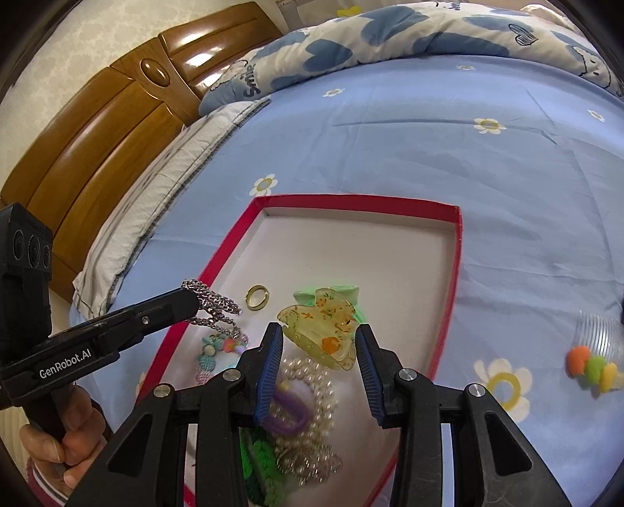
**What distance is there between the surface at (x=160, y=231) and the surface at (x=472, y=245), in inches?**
19.8

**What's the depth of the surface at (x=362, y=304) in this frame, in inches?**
6.8

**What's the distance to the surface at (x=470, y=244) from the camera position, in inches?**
6.3

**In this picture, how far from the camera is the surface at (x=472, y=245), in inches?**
6.2

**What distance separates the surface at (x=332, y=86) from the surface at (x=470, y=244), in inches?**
20.8

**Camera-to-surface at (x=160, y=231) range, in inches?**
15.9

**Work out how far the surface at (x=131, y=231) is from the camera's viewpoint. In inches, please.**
15.8

